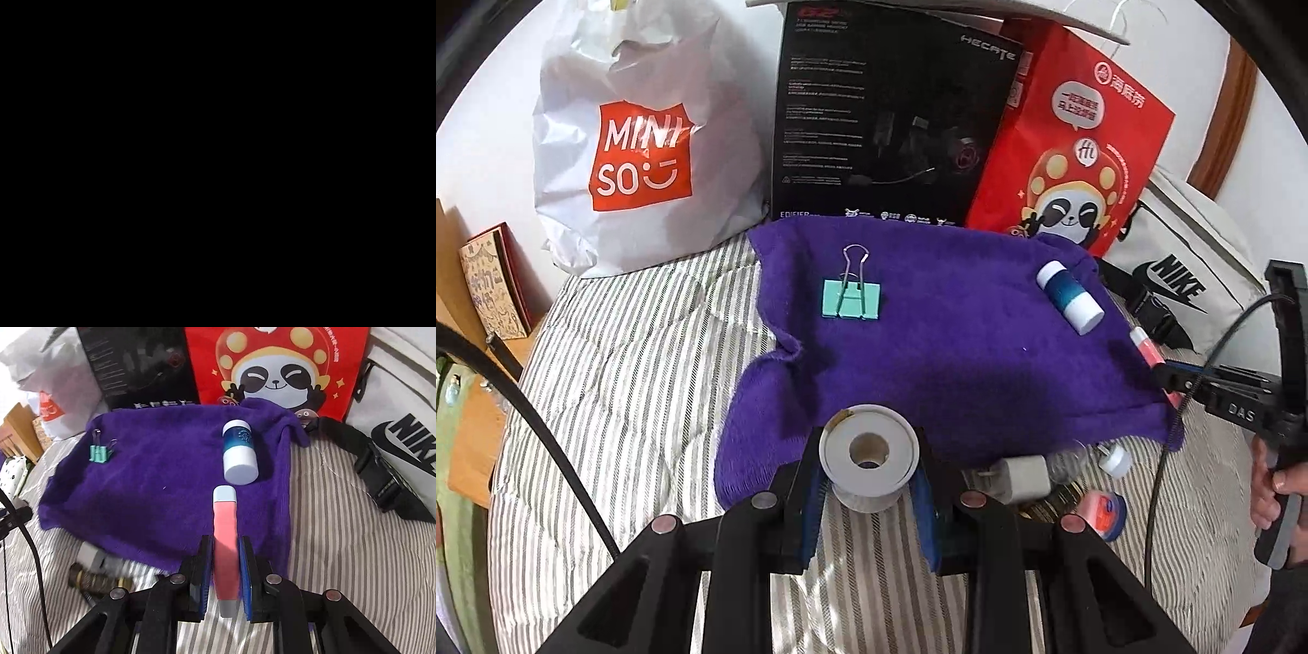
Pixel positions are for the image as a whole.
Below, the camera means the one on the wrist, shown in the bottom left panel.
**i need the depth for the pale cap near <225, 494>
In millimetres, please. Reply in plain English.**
By my estimate, the pale cap near <225, 494> is 137 millimeters from the camera.

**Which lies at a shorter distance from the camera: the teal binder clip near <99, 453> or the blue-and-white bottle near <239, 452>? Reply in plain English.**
Between the teal binder clip near <99, 453> and the blue-and-white bottle near <239, 452>, the one that comes first in depth is the blue-and-white bottle.

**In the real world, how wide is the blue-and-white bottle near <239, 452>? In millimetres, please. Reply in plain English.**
The true width of the blue-and-white bottle near <239, 452> is 34 millimeters.

